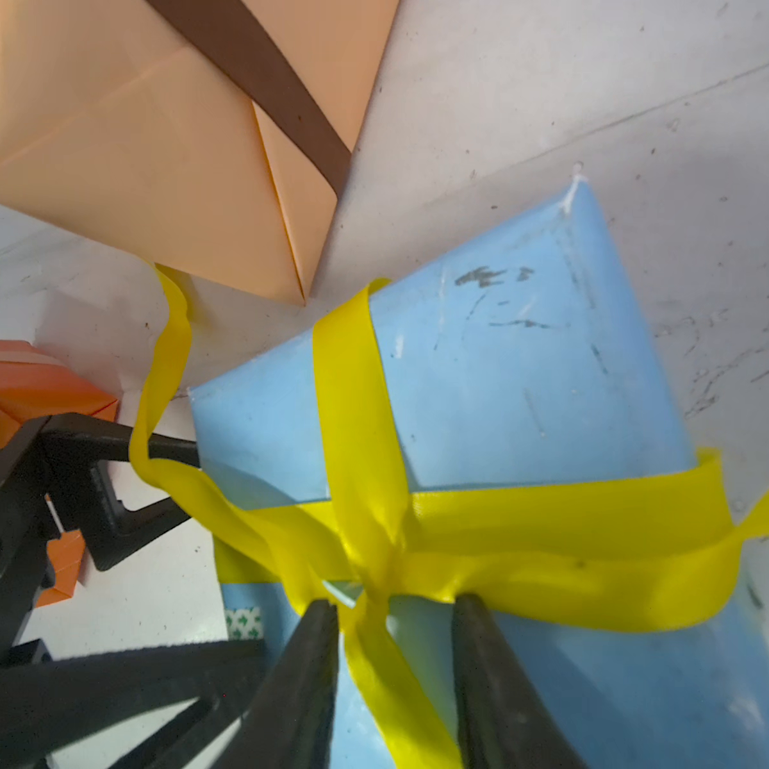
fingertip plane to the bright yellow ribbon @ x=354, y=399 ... 0.035 meters
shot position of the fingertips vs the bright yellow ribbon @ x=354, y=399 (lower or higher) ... lower
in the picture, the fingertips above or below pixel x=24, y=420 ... below
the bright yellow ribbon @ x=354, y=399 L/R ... left
